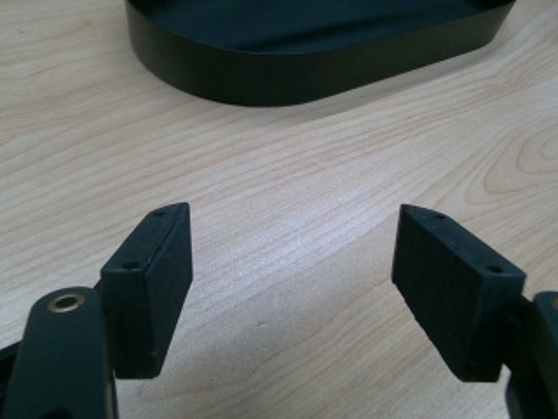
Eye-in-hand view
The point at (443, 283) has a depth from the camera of 3.2 inches.
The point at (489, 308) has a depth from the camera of 2.8 inches.
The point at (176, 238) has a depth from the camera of 3.4 inches.
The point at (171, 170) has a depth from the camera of 6.6 inches.
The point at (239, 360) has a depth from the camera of 4.8 inches.
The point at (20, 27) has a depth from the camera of 8.6 inches.
